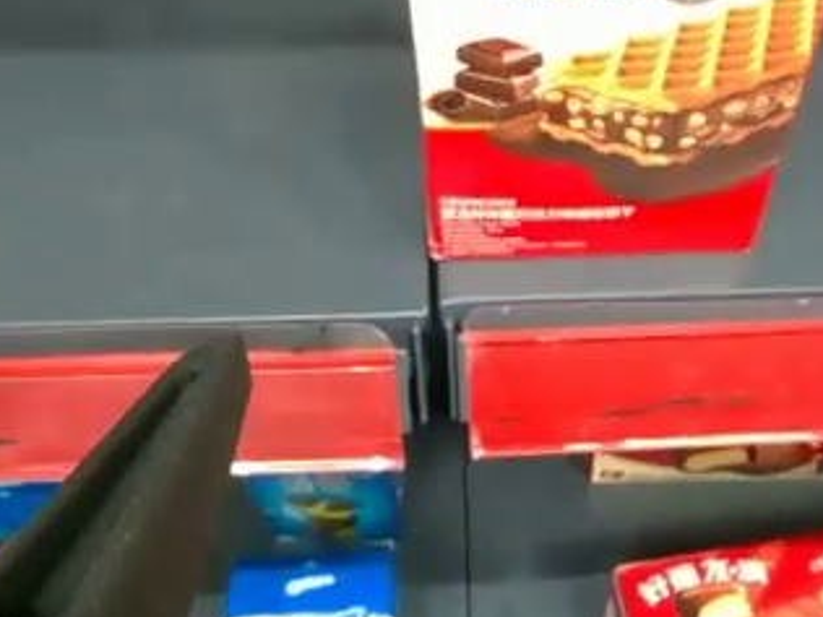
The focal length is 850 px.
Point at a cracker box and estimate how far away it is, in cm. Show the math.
Pixel: (621, 37)
Opposite edges: (420, 92), (803, 92)
Span in the image = 803 - 420 = 383 px
Physical span ≈ 9.1 cm
Distance = focal length · physical span / span in the image = 850 · 9.1 / 383 = 20.2 cm
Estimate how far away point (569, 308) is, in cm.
23.4
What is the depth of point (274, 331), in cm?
23.3
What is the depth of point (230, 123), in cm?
28.3
